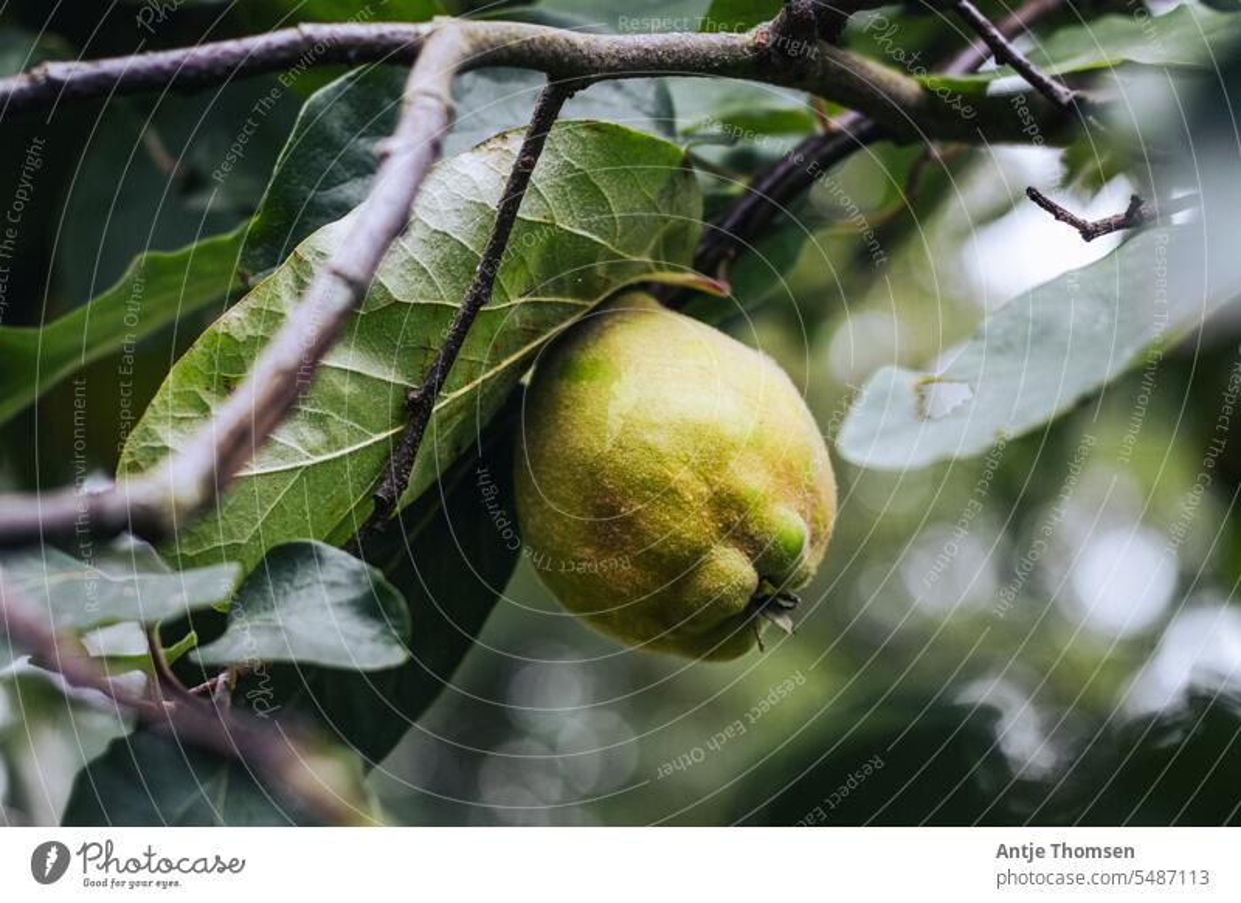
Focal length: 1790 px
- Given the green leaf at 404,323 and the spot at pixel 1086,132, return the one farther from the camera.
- the spot at pixel 1086,132
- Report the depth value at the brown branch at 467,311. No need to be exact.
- roughly 39 cm
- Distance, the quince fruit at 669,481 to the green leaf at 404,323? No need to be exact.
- roughly 7 cm
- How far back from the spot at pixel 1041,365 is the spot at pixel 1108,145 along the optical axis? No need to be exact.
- roughly 7 cm
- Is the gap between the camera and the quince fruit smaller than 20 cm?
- no
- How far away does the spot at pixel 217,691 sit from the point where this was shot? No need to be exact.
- roughly 41 cm
